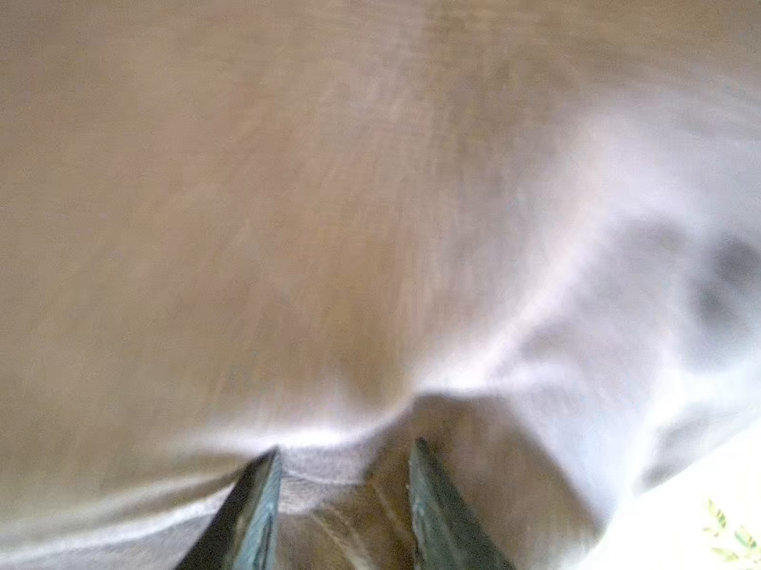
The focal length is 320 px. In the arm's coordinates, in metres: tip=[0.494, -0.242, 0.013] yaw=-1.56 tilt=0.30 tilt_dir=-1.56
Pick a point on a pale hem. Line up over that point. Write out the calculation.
Pale hem: pixel (318, 469)
Where the gripper would land: (338, 457)
Offset right in the picture ≈ -0.006 m
Offset up in the picture ≈ -0.004 m
Picture right, in the arm's axes = (cos(yaw), sin(yaw)) = (cos(-1.56), sin(-1.56)) = (0.011, -1.000)
Picture up, in the arm's axes = (-sin(yaw), cos(yaw)) = (1.000, 0.011)
Move = offset right · picture right + offset up · picture up = -0.006 · (0.011, -1.000) + (-0.004) · (1.000, 0.011) = (-0.004, 0.006) m
New position = tip + move = (0.494, -0.242) + (-0.004, 0.006) = (0.490, -0.236) m
Length of the move = √((-0.004)² + 0.006²) = 0.007 m
Lined up before the move (within 0.02 m)? 0.007 < 0.02, so yes
